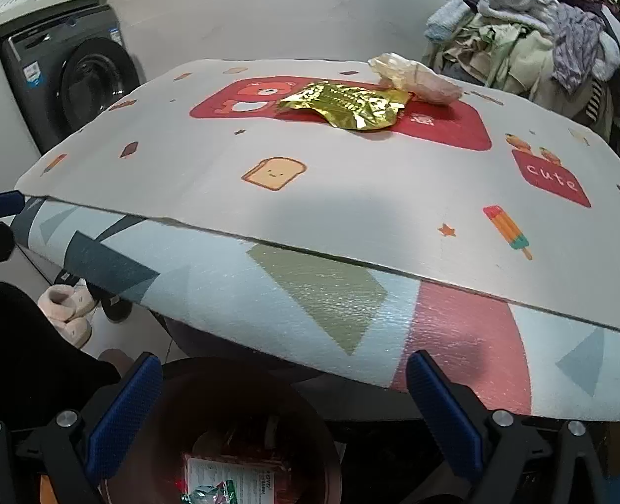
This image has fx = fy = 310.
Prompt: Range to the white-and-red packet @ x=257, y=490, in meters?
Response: 0.307 m

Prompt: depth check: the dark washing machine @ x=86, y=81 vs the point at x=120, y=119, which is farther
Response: The dark washing machine @ x=86, y=81

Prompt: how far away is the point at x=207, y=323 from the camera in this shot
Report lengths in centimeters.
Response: 16.4 cm

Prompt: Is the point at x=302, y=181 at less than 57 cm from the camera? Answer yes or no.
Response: Yes

